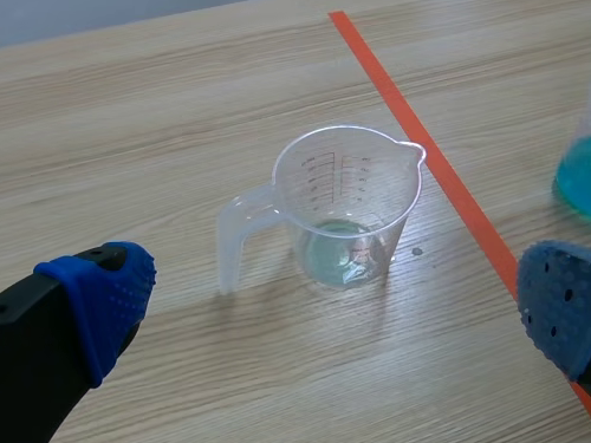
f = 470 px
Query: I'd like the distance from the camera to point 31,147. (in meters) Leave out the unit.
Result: 0.441
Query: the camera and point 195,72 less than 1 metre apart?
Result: yes
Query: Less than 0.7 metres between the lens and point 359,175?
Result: yes
